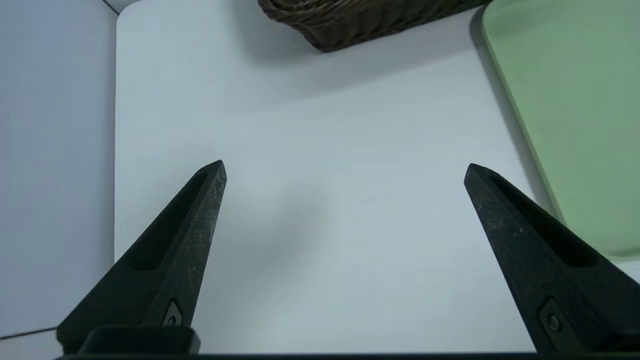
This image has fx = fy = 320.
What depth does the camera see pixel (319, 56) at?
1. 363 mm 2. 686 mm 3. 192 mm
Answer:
1. 363 mm
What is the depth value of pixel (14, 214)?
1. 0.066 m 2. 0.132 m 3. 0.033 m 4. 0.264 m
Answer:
4. 0.264 m
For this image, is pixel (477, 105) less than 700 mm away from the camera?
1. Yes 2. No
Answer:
1. Yes
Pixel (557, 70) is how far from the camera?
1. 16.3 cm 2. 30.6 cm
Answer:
2. 30.6 cm
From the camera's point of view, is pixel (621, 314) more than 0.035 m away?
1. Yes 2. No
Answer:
1. Yes
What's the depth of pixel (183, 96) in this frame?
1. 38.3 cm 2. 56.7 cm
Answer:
1. 38.3 cm
